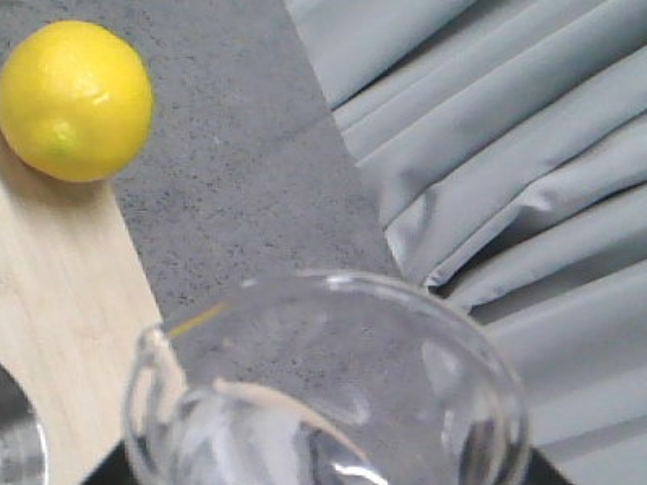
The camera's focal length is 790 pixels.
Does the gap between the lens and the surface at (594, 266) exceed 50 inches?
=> No.
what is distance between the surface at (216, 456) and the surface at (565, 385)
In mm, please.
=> 588 millimetres.
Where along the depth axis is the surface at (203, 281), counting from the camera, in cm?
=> 46.7 centimetres.
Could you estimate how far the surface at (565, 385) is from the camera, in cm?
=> 65.1 centimetres.
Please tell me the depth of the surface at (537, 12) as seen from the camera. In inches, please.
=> 24.4 inches.
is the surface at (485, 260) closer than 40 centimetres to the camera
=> No.
